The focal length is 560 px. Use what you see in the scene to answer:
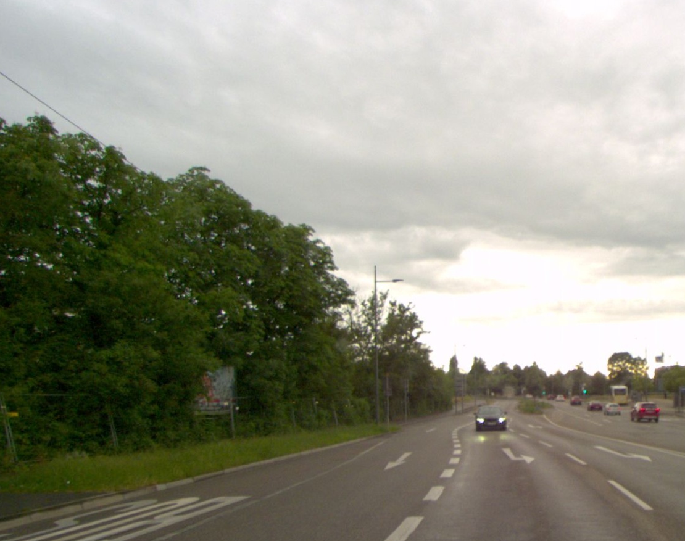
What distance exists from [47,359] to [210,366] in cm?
487

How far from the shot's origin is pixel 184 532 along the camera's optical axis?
873 cm

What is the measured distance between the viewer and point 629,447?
1668cm

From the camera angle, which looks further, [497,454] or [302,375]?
[302,375]

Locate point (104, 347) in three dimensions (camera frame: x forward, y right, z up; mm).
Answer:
(21287, -7302, -2749)

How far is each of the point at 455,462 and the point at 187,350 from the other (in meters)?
11.2

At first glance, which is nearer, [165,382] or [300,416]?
[165,382]

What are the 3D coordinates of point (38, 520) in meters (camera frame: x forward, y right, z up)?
(10.06, -4.66, -4.04)

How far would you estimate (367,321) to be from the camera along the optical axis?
6024cm

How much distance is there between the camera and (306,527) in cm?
814

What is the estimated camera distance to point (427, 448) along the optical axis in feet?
67.4

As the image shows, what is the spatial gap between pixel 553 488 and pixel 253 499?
19.2 ft

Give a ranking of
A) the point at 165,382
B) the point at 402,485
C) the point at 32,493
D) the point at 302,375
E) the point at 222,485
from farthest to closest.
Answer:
1. the point at 302,375
2. the point at 165,382
3. the point at 222,485
4. the point at 32,493
5. the point at 402,485

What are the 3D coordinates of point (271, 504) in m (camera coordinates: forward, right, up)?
(10.70, -1.32, -4.33)

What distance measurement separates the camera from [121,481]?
12.6 metres

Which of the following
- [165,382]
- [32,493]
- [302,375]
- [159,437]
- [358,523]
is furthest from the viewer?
[302,375]

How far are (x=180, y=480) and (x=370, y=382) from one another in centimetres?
3537

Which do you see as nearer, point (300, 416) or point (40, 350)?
point (40, 350)

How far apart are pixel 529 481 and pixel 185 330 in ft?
50.8

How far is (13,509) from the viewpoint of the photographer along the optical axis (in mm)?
10964

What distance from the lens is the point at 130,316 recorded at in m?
21.9

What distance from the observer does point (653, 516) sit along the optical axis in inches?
252

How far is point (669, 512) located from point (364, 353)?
1741 inches
